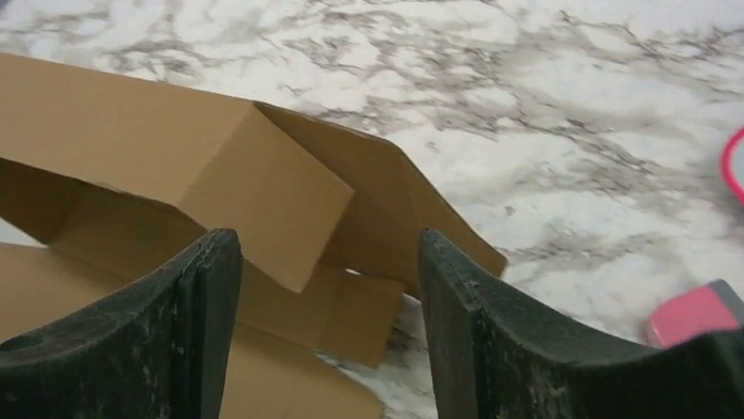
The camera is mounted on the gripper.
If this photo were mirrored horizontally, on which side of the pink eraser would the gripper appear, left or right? right
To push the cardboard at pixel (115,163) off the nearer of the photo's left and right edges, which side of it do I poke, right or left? right
